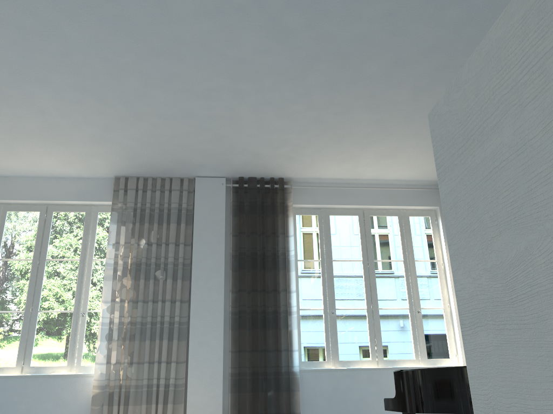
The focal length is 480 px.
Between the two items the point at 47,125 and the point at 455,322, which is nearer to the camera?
the point at 47,125

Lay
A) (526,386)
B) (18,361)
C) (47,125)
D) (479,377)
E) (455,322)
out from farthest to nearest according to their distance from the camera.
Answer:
(455,322), (18,361), (47,125), (479,377), (526,386)

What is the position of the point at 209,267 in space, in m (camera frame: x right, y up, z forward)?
(-0.78, -0.63, 5.58)

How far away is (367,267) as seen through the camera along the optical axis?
6007mm

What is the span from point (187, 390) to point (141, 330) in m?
0.84

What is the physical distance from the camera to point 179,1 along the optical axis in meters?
3.30

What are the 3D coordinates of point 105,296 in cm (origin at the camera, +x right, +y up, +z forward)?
(-193, -94, 540)

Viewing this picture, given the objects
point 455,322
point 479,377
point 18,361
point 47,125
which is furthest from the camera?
point 455,322

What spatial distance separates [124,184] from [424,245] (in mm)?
3865

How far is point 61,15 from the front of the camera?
11.1 feet

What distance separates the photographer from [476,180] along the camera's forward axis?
48cm

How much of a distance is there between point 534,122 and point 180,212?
18.6 feet

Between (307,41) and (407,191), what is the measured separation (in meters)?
3.19

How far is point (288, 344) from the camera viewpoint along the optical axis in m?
5.36

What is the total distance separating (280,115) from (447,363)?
11.6ft

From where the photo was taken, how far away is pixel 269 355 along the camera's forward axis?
541 cm

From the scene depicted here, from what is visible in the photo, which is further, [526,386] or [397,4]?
[397,4]

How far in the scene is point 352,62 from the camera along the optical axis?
3.96 m

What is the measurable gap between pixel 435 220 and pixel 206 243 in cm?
303

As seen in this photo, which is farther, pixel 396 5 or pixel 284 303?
pixel 284 303

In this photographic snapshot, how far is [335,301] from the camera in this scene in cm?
581

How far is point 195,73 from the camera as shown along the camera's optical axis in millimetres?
4052

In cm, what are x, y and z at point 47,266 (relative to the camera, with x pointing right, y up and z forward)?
(-268, -63, 561)
